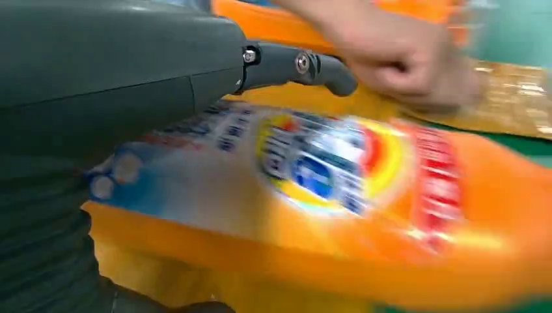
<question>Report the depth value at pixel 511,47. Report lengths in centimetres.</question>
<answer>33.6</answer>
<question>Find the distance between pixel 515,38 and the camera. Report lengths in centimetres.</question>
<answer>35.1</answer>
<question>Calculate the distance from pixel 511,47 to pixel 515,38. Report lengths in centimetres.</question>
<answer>2.9</answer>
